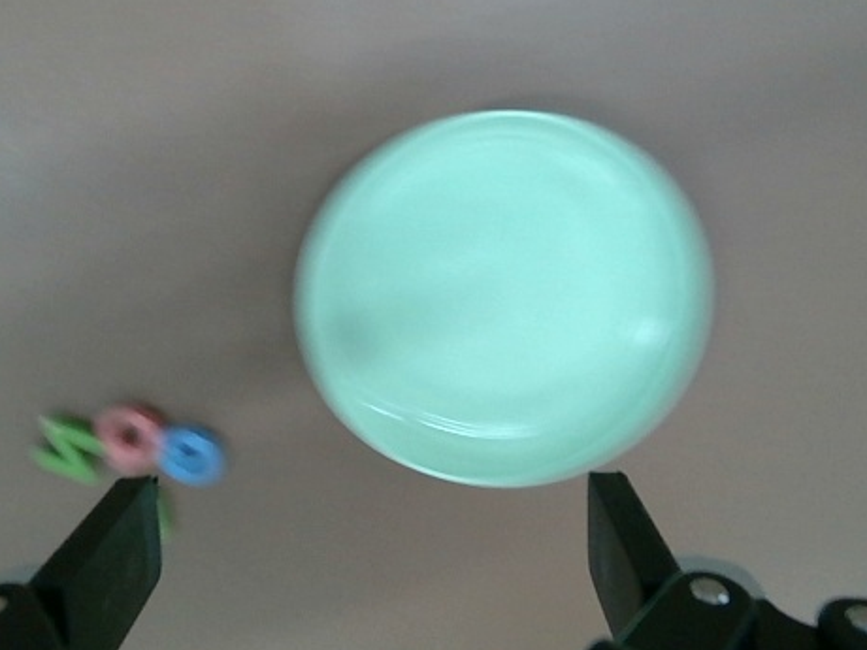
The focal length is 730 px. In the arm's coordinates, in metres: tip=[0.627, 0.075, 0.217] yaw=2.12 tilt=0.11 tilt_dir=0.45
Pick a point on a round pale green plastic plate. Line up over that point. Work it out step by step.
Round pale green plastic plate: pixel (502, 279)
Where the gripper would land: (400, 243)
Gap right in the picture ~ 0.053 m
Gap up in the picture ~ -0.021 m
Picture right, in the arm's axes = (cos(yaw), sin(yaw)) = (cos(2.12), sin(2.12)) = (-0.522, 0.853)
Picture up, in the arm's axes = (-sin(yaw), cos(yaw)) = (-0.853, -0.522)
Move = gap right * picture right + gap up * picture up = 0.053 * (-0.522, 0.853) + (-0.021) * (-0.853, -0.522) = (-0.010, 0.056) m
Target = tip + move = (0.627, 0.075) + (-0.010, 0.056) = (0.617, 0.131) m
Length of the move = sqrt((-0.010)**2 + 0.056**2) = 0.057 m
Lined up already (within 0.02 m)? 0.057 >= 0.02, so no
